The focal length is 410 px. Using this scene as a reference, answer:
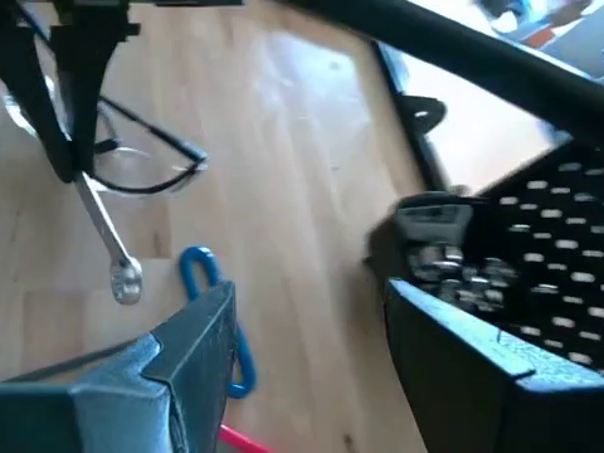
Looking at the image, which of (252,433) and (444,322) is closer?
(444,322)

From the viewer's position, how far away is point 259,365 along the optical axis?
0.277 meters

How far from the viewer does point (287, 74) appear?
447 millimetres

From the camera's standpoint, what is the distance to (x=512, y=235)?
34.1cm

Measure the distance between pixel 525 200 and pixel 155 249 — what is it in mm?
288

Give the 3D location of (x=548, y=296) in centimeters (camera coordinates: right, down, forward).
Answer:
(18.5, 5.3, 31.7)

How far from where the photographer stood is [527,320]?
328 mm

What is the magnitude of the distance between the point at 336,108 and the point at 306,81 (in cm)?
4.6

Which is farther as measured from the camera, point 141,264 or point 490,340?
point 141,264

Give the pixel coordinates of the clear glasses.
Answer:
(136, 156)

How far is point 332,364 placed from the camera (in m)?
0.311

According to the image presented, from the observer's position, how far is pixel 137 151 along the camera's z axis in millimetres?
295

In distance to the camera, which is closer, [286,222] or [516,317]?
[516,317]

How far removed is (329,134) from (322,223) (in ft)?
0.386

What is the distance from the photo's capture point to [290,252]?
1.103 ft

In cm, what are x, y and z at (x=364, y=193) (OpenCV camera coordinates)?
(6.4, -3.5, 43.1)

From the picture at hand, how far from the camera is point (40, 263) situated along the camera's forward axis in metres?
0.225

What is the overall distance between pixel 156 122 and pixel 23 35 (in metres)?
0.169
